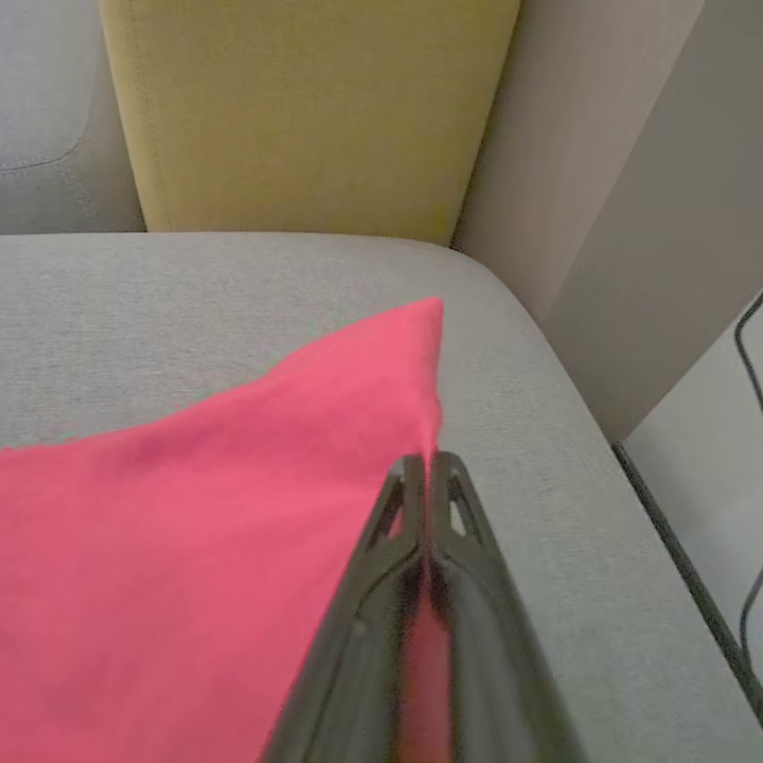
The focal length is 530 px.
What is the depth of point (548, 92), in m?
0.416
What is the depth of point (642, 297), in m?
0.495
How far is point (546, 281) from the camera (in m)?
0.465
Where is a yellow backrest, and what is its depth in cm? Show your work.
Position in the image: (312, 106)
Endpoints: (122, 123), (488, 123)
Size in pixels = 488 - 122 = 366 px
Physical size ≈ 31.0 cm
Depth = focal length · physical size / size in pixels = 530 · 31.0 / 366 = 44.9 cm
